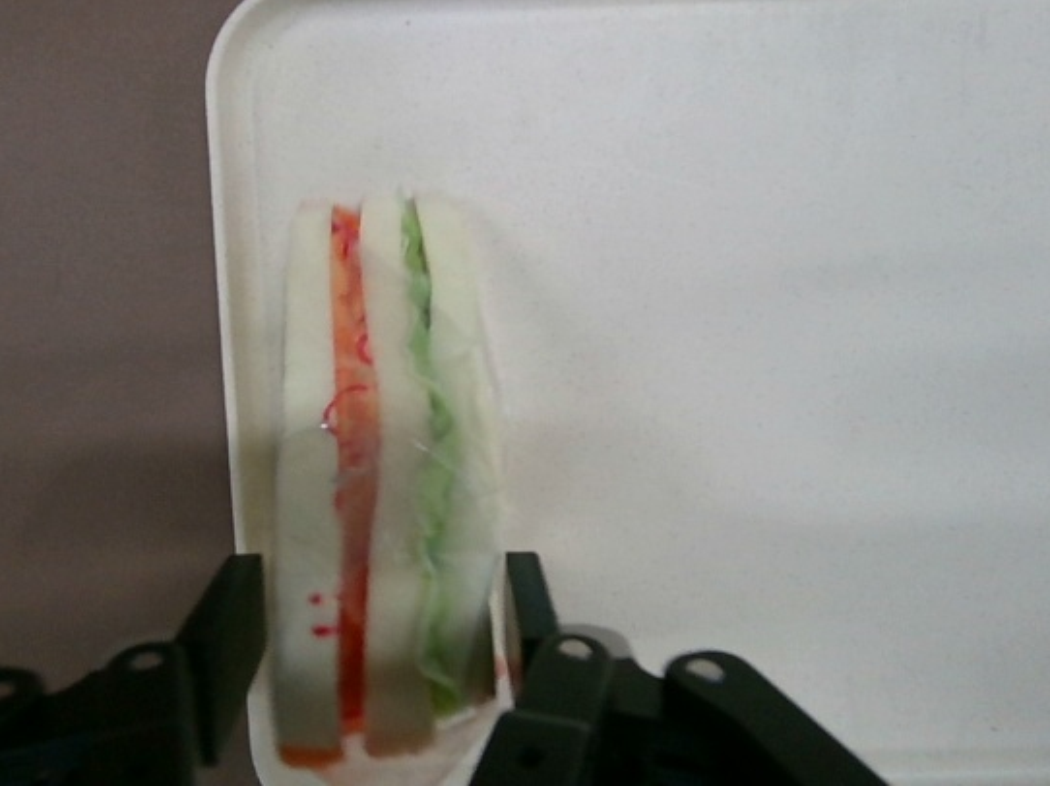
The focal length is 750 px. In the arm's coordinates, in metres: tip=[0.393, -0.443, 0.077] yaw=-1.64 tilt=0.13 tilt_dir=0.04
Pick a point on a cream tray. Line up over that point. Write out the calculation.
Cream tray: at (787, 244)
Going straight down, the gripper lands at: (426, 571)
Error right in the image: about 0.106 m
Error up in the image: about 0.075 m
Image right, in the arm's axes = (cos(yaw), sin(yaw)) = (cos(-1.64), sin(-1.64)) = (-0.069, -0.998)
Image up, in the arm's axes = (-sin(yaw), cos(yaw)) = (0.998, -0.069)
Move = error right * image right + error up * image up = 0.106 * (-0.069, -0.998) + 0.075 * (0.998, -0.069) = (0.068, -0.111) m
New position = tip + move = (0.393, -0.443) + (0.068, -0.111) = (0.461, -0.554) m
Length of the move = sqrt(0.068^2 + (-0.111)^2) = 0.130 m
Lined up already (within 0.02 m)? 0.130 >= 0.02, so no
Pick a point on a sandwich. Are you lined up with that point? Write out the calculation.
Sandwich: at (384, 498)
Going straight down, the gripper lands at: (426, 571)
Error right in the image: about -0.009 m
Error up in the image: about 0.014 m
Image right, in the arm's axes = (cos(yaw), sin(yaw)) = (cos(-1.64), sin(-1.64)) = (-0.069, -0.998)
Image up, in the arm's axes = (-sin(yaw), cos(yaw)) = (0.998, -0.069)
Move = error right * image right + error up * image up = -0.009 * (-0.069, -0.998) + 0.014 * (0.998, -0.069) = (0.015, 0.008) m
New position = tip + move = (0.393, -0.443) + (0.015, 0.008) = (0.408, -0.435) m
Length of the move = sqrt(0.015^2 + 0.008^2) = 0.017 m
Lined up (within 0.02 m)? 0.017 < 0.02, so yes
